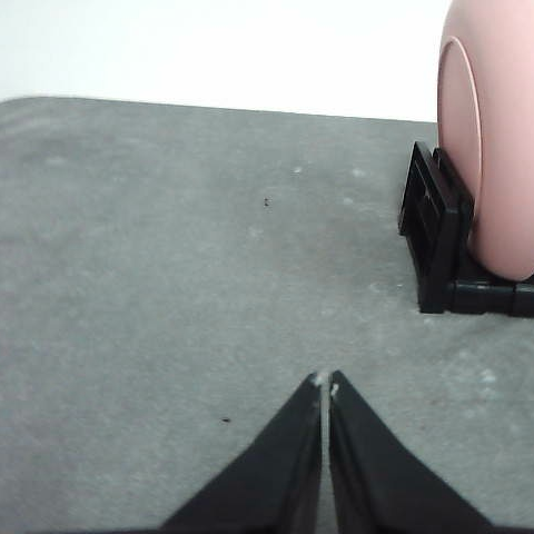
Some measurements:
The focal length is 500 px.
Centering the claw on the pink plate located at x=498, y=94 means moving it 8.8 cm to the right and 6.3 cm up.
Only counting the approach direction, the pink plate located at x=498, y=94 is forward of the fingertip plane by 16.9 cm.
